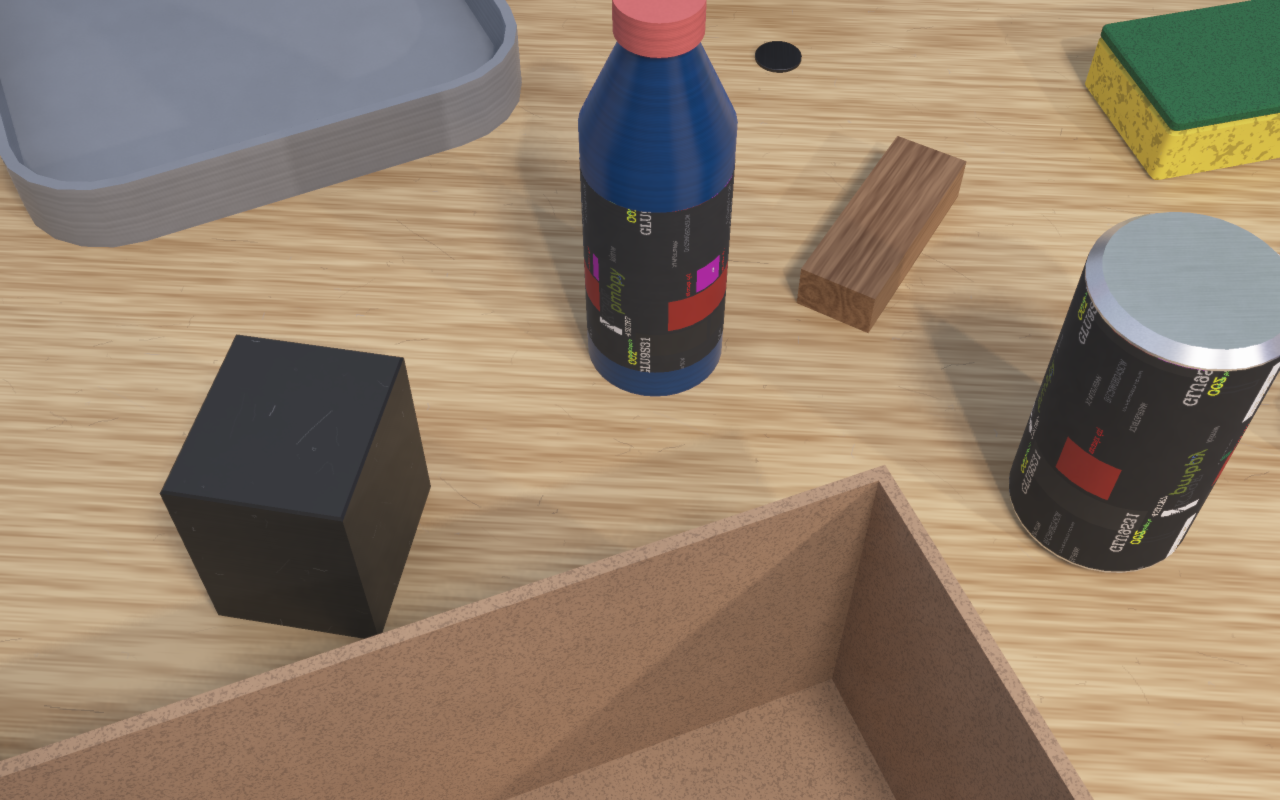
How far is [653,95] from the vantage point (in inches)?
17.38

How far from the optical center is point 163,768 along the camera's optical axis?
13.60 inches

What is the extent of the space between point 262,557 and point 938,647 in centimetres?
21.7

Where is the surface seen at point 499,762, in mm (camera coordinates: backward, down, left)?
(-416, 110, 43)

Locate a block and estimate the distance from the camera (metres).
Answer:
(302, 486), 0.425 metres

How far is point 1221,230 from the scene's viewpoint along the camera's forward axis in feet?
1.414

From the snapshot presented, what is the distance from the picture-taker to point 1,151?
0.587 m

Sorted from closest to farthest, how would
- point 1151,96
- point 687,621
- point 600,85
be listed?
point 687,621 < point 600,85 < point 1151,96

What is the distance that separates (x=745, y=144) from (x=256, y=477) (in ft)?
1.009

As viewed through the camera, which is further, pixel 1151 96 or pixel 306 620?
pixel 1151 96

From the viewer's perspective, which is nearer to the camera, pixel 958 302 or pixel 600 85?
pixel 600 85

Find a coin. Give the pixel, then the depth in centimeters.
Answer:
(778, 56), 67.7 centimeters

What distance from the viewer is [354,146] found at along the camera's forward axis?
0.612 meters

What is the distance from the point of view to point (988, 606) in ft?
1.595

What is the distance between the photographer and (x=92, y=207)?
0.579m

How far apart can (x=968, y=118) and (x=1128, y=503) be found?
0.844 ft

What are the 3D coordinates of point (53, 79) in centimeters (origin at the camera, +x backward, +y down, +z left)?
(-66.5, -15.6, 28.5)

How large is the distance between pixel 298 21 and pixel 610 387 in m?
0.286

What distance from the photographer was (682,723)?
44.6 cm
